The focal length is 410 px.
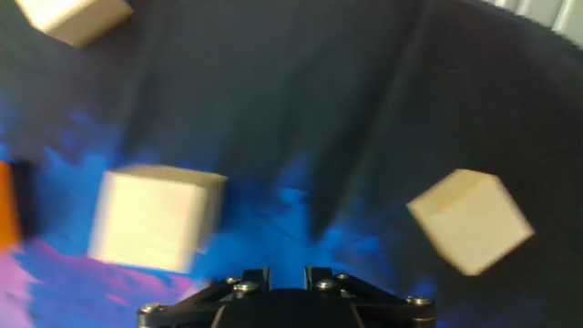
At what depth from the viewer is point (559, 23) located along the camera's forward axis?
1.082 feet

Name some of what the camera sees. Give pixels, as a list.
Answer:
- single block (469,219)

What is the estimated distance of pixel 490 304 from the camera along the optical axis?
0.324 metres
